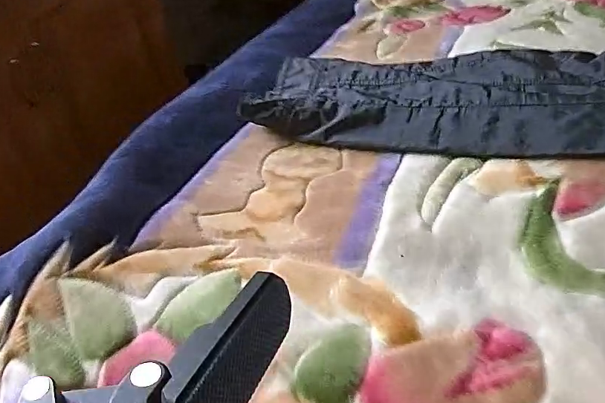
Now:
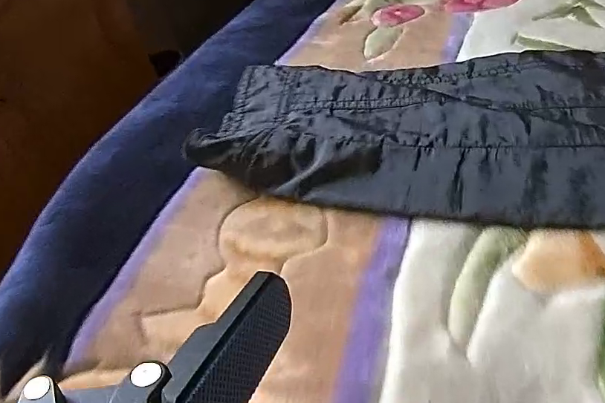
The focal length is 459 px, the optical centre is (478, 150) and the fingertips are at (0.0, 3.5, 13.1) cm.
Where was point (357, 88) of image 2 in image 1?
[369, 72]
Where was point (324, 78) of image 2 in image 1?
[345, 66]
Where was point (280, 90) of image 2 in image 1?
[312, 73]
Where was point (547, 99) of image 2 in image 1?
[508, 80]
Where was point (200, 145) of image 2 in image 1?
[252, 103]
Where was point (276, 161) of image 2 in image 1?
[309, 115]
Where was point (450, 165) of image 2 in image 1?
[432, 119]
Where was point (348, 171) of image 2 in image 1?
[359, 123]
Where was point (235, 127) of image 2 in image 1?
[278, 95]
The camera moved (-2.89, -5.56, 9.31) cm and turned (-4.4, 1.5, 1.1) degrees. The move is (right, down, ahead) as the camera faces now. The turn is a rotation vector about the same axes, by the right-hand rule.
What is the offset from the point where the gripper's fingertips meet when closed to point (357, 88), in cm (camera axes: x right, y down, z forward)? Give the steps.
Same point in image 1: (369, 72)
Lens distortion: small
With the camera's turn undone = (369, 72) rotated by (4.4, -1.5, -1.1) degrees = (352, 37)
Shift in y = 37 - 88 = -51 px
Pixels from centre = 37 - 150 = -113 px
Depth = (focal length · move down - pixels from centre · move ahead) / shift = (459 · (-5.56) - (-113) · 9.31) / (-51) = (-2552.04 - (-1052.03)) / (-51) = -1500.01 / (-51) = 29.4 cm
Right of the camera ≈ -8.0 cm
Down from the camera ≈ -4.1 cm
Offset = (right, down, depth) - fingertips = (-8.0, -4.1, 29.4) - (0.0, 3.5, 13.1) = (-8.0, -7.6, 16.3) cm
Between the fingers? no
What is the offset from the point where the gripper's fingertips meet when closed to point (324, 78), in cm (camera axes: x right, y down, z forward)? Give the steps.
Same point in image 1: (345, 66)
Lens distortion: small
With the camera's turn undone = (345, 66) rotated by (4.4, -1.5, -1.1) degrees = (327, 31)
Shift in y = 31 - 78 = -47 px
Pixels from centre = 31 - 150 = -119 px
Depth = (focal length · move down - pixels from centre · move ahead) / shift = (459 · (-5.56) - (-119) · 9.31) / (-47) = (-2552.04 - (-1107.89)) / (-47) = -1444.15 / (-47) = 30.7 cm
Right of the camera ≈ -10.8 cm
Down from the camera ≈ -5.0 cm
Offset = (right, down, depth) - fingertips = (-10.8, -5.0, 30.7) - (0.0, 3.5, 13.1) = (-10.8, -8.5, 17.6) cm
Between the fingers? no
